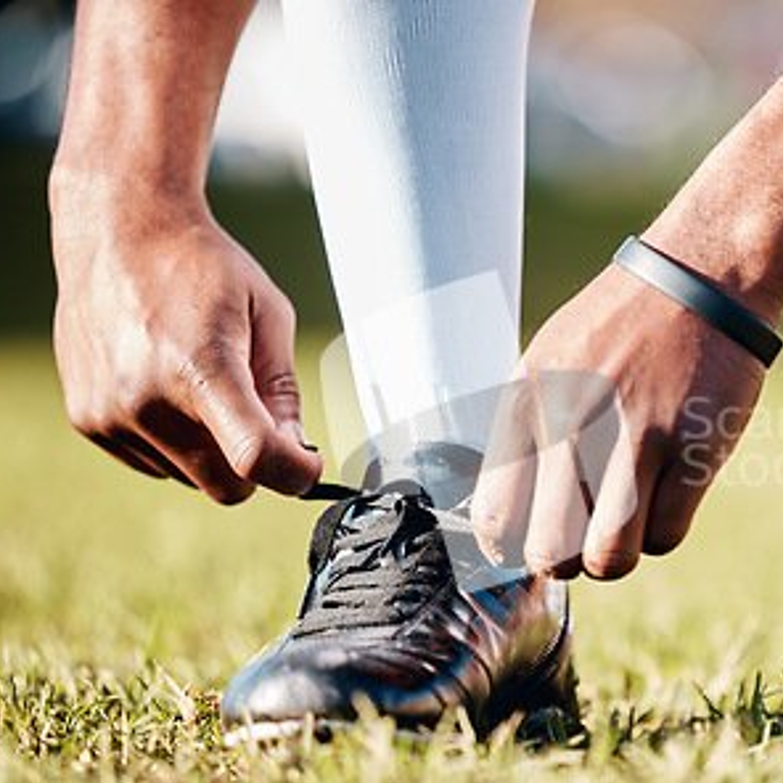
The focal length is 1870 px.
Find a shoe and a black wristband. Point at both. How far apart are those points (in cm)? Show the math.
Shoe: pixel (408, 630), depth ≈ 90.2 cm
Black wristband: pixel (702, 300), depth ≈ 79.1 cm
Difference in the image plane ≈ 20.6 cm
Depth difference = 90.2 − 79.1 = 11.1 cm
Distance = √(difference in the image plane² + depth difference²) = √(20.6² + 11.1²) = 23.4 cm
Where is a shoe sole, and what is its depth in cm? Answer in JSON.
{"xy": [501, 707], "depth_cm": 93.3}
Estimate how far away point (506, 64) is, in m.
1.019
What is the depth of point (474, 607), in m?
0.924
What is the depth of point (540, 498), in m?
0.794
